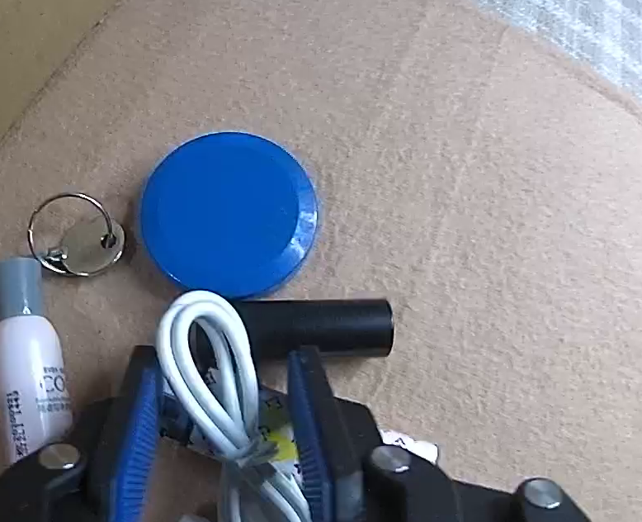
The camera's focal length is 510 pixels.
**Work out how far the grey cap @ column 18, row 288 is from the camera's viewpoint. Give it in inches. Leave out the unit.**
4.7

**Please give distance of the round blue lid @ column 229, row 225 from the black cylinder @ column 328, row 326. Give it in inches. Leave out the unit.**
1.5

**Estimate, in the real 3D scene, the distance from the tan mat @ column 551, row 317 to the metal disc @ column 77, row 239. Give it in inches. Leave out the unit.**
6.0

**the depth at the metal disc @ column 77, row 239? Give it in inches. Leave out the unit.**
5.5

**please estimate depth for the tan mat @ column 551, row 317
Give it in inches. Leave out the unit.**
6.2

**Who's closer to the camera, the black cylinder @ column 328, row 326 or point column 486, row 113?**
black cylinder @ column 328, row 326

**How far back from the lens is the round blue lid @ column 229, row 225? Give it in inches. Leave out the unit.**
5.3

